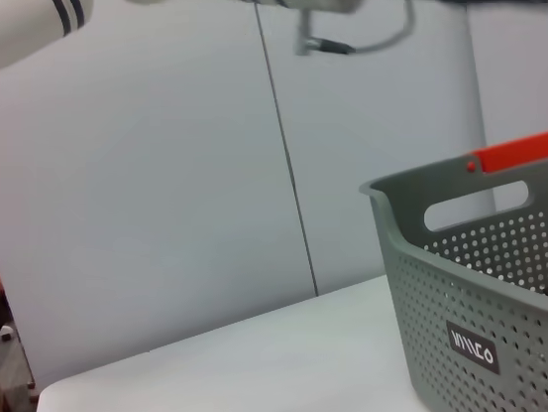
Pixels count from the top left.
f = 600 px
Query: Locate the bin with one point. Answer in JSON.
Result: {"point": [494, 299]}
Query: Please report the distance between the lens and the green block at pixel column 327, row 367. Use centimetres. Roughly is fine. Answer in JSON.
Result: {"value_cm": null}
